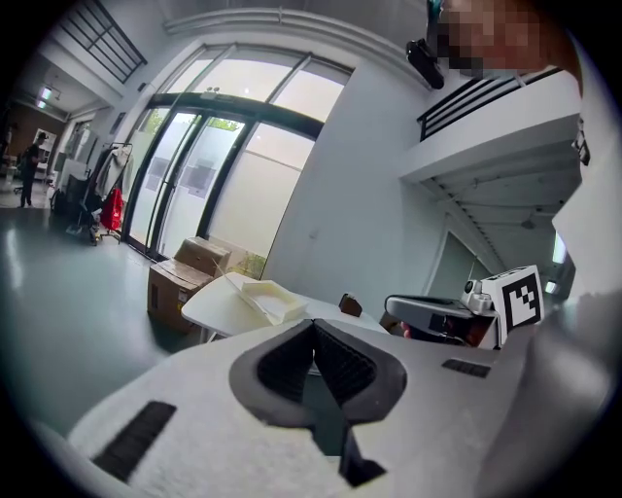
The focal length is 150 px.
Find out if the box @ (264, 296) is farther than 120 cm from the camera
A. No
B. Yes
A.
